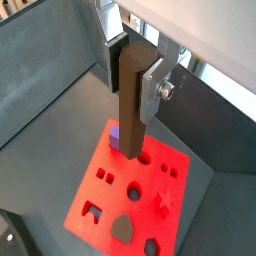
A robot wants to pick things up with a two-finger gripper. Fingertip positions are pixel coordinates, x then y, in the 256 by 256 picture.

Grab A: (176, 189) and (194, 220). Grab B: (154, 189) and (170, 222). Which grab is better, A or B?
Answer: B

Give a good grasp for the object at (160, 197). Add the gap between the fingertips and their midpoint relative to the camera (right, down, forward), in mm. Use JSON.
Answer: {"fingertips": [[153, 190], [171, 220]], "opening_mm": 57, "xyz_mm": [80, 124, 335]}

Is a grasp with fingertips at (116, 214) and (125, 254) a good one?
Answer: Yes

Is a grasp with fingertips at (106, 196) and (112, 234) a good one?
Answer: No

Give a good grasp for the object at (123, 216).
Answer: [[106, 227], [137, 229]]

